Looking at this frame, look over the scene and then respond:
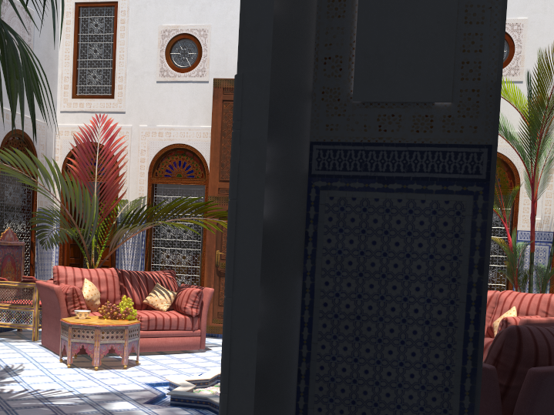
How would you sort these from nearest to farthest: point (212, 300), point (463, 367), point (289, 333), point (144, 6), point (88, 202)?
point (463, 367) < point (289, 333) < point (88, 202) < point (212, 300) < point (144, 6)

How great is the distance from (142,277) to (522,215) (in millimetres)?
3433

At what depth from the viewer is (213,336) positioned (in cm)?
665

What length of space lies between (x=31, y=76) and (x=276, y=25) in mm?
1347

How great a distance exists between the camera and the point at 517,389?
231 cm

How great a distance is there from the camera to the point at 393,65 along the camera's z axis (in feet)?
5.96

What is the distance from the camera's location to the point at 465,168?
69.4 inches

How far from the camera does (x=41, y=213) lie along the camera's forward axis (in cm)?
690

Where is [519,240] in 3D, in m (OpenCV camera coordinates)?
(2.20, 0.30, 6.10)

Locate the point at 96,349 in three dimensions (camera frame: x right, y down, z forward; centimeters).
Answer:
(-125, 99, 462)

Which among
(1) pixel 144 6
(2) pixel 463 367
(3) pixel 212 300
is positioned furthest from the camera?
(1) pixel 144 6

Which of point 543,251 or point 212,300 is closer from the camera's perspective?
point 543,251

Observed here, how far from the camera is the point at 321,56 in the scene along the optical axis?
73.5 inches

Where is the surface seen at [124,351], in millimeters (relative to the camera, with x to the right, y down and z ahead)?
(-1085, 1022, 4719)

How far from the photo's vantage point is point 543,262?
19.8ft

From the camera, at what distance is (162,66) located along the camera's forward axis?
22.8 feet

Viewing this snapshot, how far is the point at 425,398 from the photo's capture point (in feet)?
5.70

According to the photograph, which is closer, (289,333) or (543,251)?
(289,333)

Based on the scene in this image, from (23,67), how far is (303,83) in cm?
142

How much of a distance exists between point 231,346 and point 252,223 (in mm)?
294

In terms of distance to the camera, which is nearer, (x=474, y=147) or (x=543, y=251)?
(x=474, y=147)

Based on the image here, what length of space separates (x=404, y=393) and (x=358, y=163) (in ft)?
2.05

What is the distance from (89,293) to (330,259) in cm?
392
